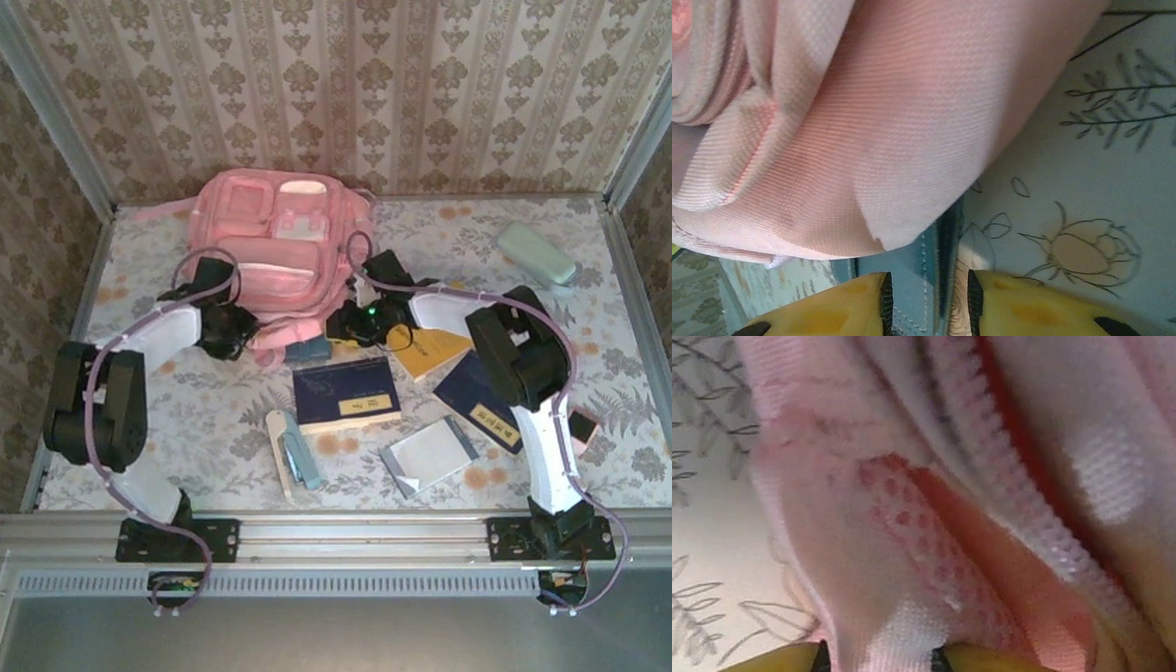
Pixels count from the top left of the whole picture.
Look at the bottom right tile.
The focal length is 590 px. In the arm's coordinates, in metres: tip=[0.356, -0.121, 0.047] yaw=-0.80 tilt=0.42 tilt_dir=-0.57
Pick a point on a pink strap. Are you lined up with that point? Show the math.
Pink strap: pixel (886, 659)
Spot straight below the gripper: (889, 670)
Offset right in the image ≈ -0.001 m
Offset up in the image ≈ 0.002 m
Image right, in the arm's axes = (cos(yaw), sin(yaw)) = (cos(-0.80), sin(-0.80)) = (0.697, -0.717)
Image up, in the arm's axes = (-sin(yaw), cos(yaw)) = (0.717, 0.697)
Move = offset right × image right + offset up × image up = -0.001 × (0.697, -0.717) + 0.002 × (0.717, 0.697) = (0.001, 0.002) m
Goal = tip + move = (0.356, -0.121) + (0.001, 0.002) = (0.357, -0.119) m
Length of the move = √(0.001² + 0.002²) = 0.002 m
Lined up (within 0.02 m)? 0.002 < 0.02, so yes
